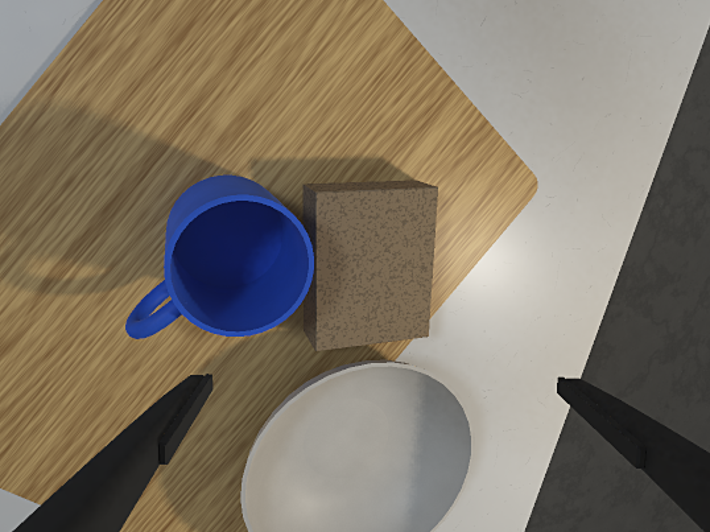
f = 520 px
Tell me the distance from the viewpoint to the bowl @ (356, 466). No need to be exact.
42 centimeters
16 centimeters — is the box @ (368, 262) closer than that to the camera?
nope
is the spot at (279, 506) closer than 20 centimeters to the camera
nope
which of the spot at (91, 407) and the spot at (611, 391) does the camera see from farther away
the spot at (611, 391)
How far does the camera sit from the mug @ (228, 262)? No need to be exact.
34 centimeters
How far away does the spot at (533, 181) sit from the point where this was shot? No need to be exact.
40 centimeters
